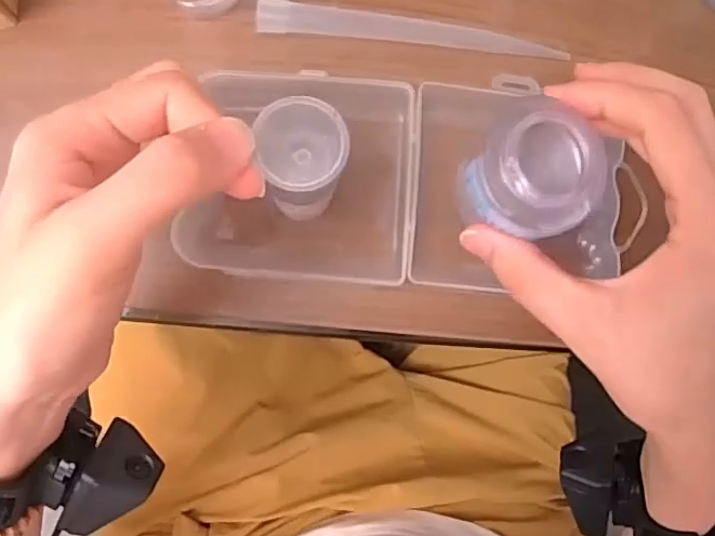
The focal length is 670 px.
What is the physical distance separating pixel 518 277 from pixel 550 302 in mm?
16

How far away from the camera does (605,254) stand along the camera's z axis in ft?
1.057

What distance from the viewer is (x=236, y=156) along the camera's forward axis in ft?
0.647

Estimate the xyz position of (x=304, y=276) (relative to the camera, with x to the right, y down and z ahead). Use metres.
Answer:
(-0.026, 0.004, 0.319)

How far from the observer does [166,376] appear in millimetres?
450

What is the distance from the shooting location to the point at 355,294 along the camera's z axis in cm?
32.1

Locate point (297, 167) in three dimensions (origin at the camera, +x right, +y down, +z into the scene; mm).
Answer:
(-20, -34, 225)

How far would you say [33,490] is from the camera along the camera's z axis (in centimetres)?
23.9

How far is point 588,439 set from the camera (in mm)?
320

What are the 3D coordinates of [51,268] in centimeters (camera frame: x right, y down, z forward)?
(-8.4, 0.0, 17.0)

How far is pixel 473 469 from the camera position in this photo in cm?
49.6

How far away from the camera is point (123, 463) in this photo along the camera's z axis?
0.808 ft

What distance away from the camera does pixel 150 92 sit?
20.1 cm
